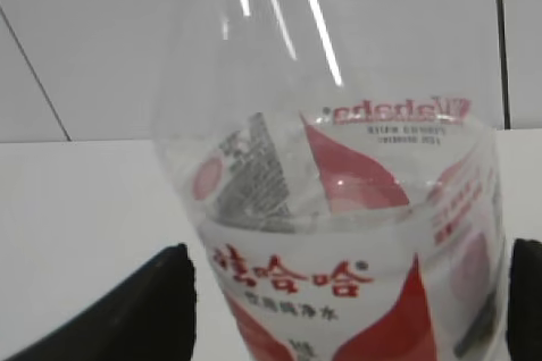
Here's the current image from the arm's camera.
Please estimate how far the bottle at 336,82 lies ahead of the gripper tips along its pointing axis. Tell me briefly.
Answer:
11.8 in along the approach axis.
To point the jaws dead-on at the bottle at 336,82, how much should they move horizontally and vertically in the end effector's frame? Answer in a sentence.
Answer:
Move 0.1 in left and 1.6 in down.
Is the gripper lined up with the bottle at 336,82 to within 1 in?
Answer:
nope
